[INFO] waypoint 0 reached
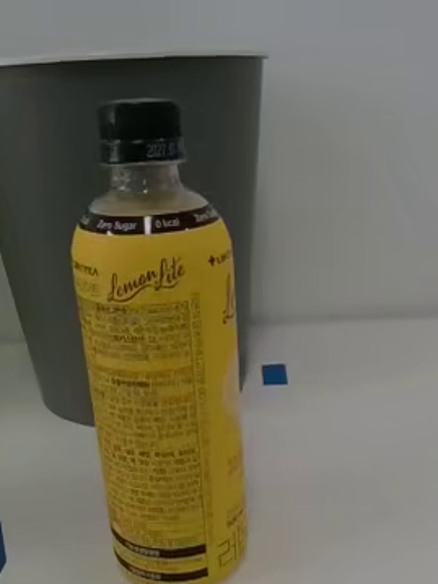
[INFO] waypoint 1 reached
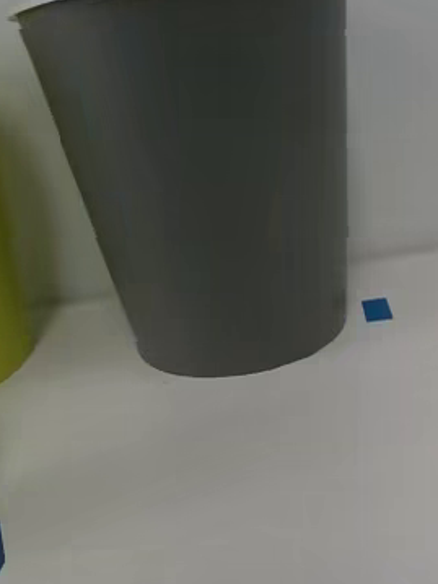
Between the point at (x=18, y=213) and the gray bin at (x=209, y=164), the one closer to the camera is the gray bin at (x=209, y=164).
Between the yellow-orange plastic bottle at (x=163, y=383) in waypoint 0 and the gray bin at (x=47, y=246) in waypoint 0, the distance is 7 in.
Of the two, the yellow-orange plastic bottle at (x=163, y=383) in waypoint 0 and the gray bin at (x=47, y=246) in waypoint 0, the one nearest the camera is the yellow-orange plastic bottle.
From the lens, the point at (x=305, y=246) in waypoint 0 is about 22 in away.
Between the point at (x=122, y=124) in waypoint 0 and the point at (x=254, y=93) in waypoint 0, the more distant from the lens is the point at (x=254, y=93) in waypoint 0.
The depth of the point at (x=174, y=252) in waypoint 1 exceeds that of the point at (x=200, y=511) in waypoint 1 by 3 in.
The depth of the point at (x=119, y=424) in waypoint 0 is 10 in.
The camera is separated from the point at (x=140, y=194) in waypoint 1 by 14 in.
